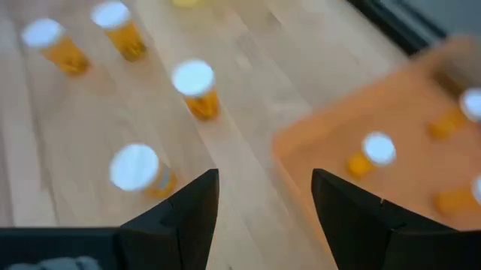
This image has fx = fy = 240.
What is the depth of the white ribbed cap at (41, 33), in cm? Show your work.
Actual size ≈ 4.4 cm
Opposite edges: (29, 46), (54, 21)
Apparent size = √((54 - 29)² + (46 - 21)²) = 35 px
Distance = focal length · actual size / apparent size = 240 · 4.4 / 35 = 30.2 cm
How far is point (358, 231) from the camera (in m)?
0.071
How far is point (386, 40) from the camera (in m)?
0.342
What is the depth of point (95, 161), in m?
0.302
